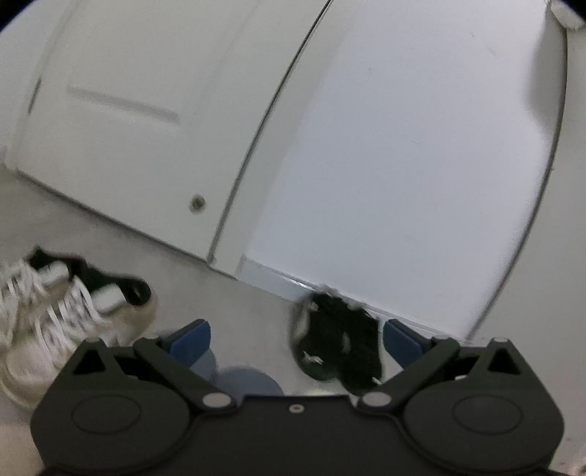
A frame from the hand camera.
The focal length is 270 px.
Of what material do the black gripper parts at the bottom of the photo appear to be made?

Black plastic

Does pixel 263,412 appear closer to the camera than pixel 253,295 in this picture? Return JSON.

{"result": true}

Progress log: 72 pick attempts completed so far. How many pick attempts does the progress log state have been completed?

The log states that 72 pick attempts have been completed.

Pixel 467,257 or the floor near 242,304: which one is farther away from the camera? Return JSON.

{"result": "pixel 467,257"}

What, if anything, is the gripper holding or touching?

The gripper does not appear to be holding anything.

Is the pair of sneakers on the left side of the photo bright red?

No, they are off-white or beige.

